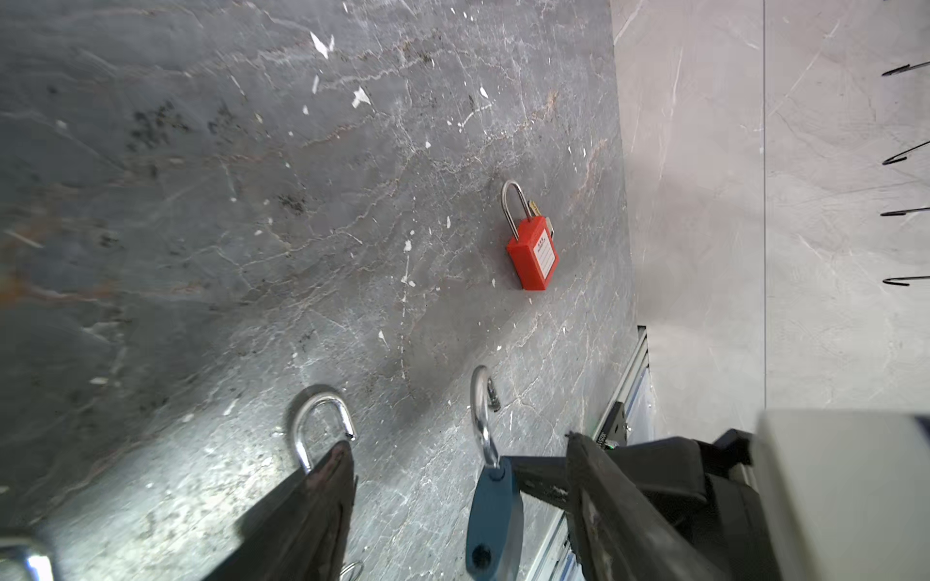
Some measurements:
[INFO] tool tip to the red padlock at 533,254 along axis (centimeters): 17
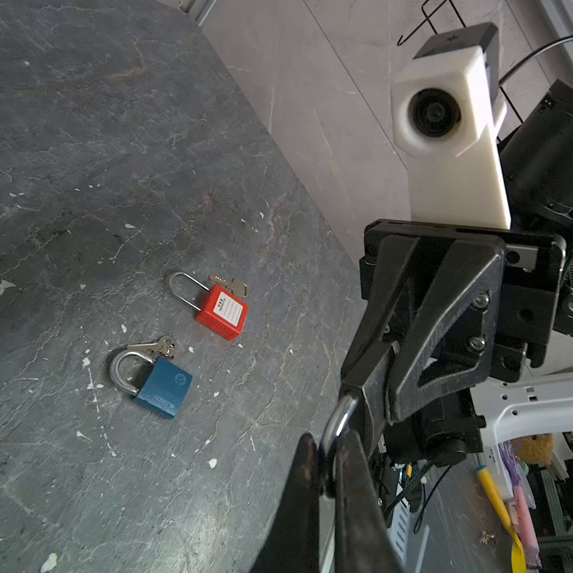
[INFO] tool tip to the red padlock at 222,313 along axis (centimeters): 22
